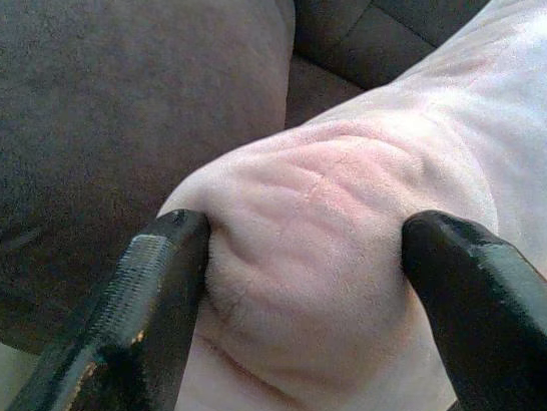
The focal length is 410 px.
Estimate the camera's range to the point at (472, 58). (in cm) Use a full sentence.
The camera sees the point at (472, 58) at a depth of 20.0 cm.
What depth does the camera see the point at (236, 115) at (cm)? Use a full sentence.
From the viewpoint of this photo, the point at (236, 115) is 35.1 cm away.
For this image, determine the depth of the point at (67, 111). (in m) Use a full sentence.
The point at (67, 111) sits 0.240 m from the camera.
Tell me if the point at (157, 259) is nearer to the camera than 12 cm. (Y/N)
Y.
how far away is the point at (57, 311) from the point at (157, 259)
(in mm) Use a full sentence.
The real-world distance between the point at (157, 259) and the point at (57, 311) is approximately 224 mm.
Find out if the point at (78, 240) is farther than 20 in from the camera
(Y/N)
N.
